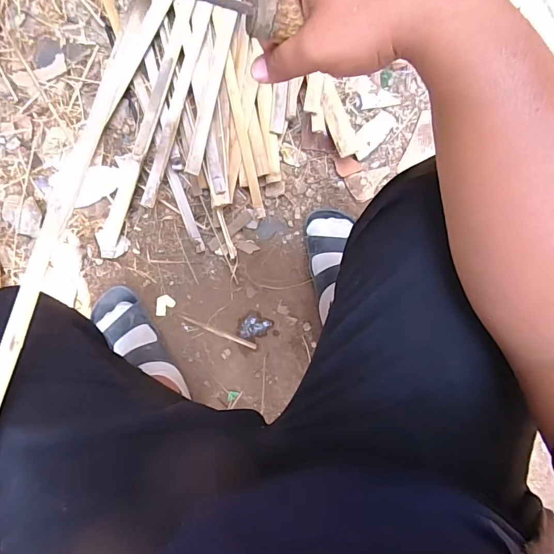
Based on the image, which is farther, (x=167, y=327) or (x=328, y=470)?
(x=167, y=327)

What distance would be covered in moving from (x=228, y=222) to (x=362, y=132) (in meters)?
0.284

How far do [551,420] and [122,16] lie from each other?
0.867m

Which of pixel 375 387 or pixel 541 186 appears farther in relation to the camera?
pixel 375 387

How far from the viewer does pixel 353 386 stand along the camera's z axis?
1.093ft

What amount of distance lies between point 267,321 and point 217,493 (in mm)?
410

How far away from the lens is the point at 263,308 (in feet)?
2.399

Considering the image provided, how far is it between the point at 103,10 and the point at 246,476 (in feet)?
2.589

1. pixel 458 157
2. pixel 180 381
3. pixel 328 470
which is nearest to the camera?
pixel 458 157

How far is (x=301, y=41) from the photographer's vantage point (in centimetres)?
24.9

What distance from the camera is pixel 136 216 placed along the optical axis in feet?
2.392

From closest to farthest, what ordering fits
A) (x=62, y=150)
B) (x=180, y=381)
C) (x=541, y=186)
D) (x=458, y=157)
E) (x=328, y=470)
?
(x=541, y=186)
(x=458, y=157)
(x=328, y=470)
(x=180, y=381)
(x=62, y=150)

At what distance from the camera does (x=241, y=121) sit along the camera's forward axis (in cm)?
69.3

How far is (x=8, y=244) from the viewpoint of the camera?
689 millimetres

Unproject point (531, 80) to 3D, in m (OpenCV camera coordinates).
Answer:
(0.130, -0.101, 0.208)

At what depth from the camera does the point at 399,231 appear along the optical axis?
0.319 metres

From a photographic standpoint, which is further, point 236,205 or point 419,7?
point 236,205

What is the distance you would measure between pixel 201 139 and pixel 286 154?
15.3cm

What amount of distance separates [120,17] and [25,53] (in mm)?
175

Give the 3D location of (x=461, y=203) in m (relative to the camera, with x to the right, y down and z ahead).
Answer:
(0.111, -0.044, 0.245)

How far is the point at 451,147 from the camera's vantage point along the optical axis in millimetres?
240

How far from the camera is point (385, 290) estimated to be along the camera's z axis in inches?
12.64

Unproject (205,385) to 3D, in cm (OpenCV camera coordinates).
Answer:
(-12.3, 18.9, 71.4)
